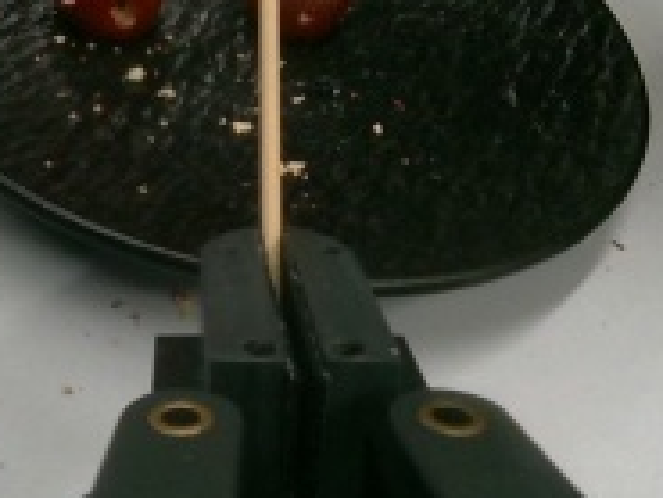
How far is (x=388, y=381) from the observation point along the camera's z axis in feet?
0.245

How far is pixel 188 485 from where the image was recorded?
0.197 ft

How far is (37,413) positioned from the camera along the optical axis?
0.444ft

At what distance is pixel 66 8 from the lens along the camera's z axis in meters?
0.182

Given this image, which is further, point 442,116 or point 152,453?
point 442,116

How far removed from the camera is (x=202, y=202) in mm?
159

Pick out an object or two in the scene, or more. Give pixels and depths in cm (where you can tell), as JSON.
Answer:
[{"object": "plate", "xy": [471, 91], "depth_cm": 21.9}, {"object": "skewer", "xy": [266, 37]}]

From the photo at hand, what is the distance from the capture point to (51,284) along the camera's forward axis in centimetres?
15.3

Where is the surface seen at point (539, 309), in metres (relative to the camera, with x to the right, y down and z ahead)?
(0.046, 0.014, 0.190)

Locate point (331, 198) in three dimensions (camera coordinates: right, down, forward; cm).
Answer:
(-0.1, -1.1, 17.4)

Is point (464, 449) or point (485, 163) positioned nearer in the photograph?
point (464, 449)

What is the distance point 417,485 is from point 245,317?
0.089 ft

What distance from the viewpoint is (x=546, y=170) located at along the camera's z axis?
195 mm

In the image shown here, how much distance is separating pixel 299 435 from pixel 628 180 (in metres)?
0.137

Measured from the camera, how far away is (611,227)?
0.217 metres

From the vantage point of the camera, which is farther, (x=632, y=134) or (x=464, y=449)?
(x=632, y=134)

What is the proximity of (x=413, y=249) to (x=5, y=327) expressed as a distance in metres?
0.083

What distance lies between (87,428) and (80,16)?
104 mm
